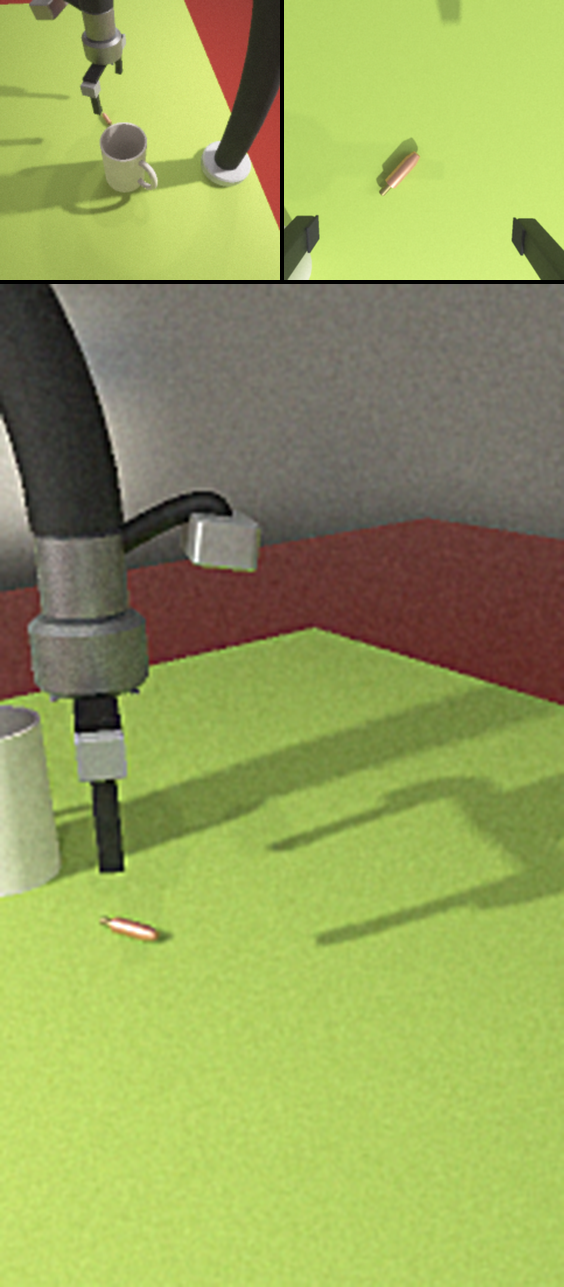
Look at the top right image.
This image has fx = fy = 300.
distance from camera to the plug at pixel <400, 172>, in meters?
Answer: 0.223 m
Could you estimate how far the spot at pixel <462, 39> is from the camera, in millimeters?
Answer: 217 mm
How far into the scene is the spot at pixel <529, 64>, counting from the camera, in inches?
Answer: 8.8 in
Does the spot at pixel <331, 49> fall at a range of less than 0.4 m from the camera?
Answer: yes
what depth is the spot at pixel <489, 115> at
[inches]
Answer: 9.0 in
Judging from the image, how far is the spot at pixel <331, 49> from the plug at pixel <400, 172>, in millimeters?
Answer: 101 mm
